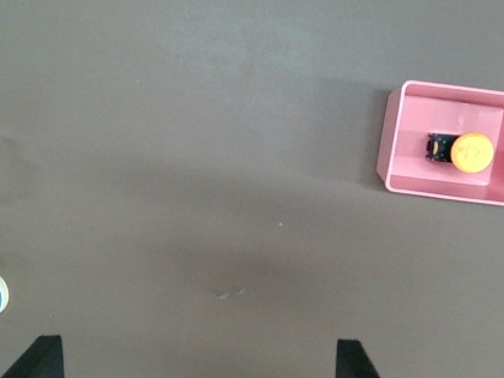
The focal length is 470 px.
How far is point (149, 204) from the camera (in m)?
0.545
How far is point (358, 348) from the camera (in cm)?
13.8
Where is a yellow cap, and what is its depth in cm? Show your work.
Position in the image: (469, 153)
Edges: (450, 153), (493, 153)
Size in the image = 493 − 450 = 43 px
Physical size ≈ 4.1 cm
Depth = focal length × physical size ÷ size in the image = 470 × 4.1 ÷ 43 = 44.8 cm
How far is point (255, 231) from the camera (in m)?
0.544
